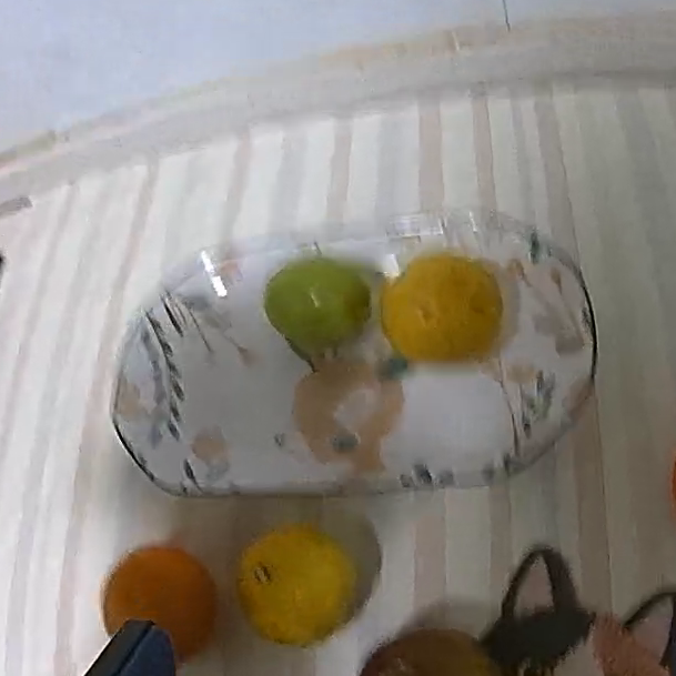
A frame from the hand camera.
Prompt: Which side of centre would the yellow fruit @ (443, 309) appear on in a copy of this photo wrongly mirrored left-to-right twice, left or right?
Response: Right

Prompt: From which side should air be blown at the yellow fruit @ (443, 309) to move it away from the photo's middle, right or left?
Response: Left

